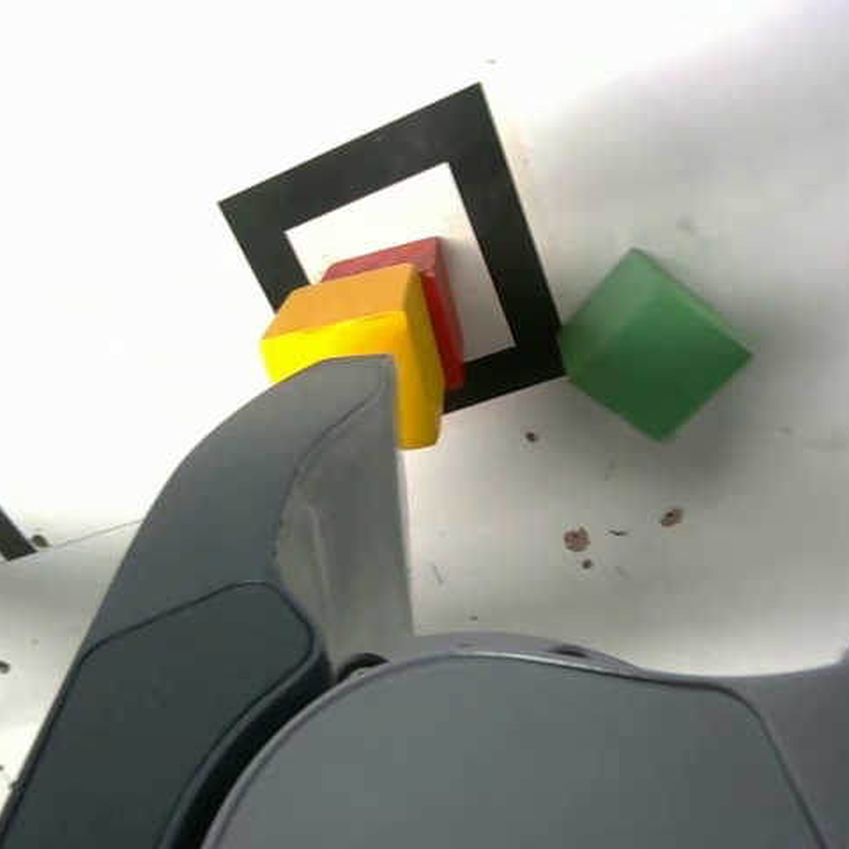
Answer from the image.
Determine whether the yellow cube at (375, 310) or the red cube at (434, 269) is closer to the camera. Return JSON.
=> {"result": "yellow cube"}
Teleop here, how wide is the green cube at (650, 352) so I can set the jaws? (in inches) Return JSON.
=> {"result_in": 2.0}
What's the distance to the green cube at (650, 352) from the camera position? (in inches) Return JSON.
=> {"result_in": 8.3}
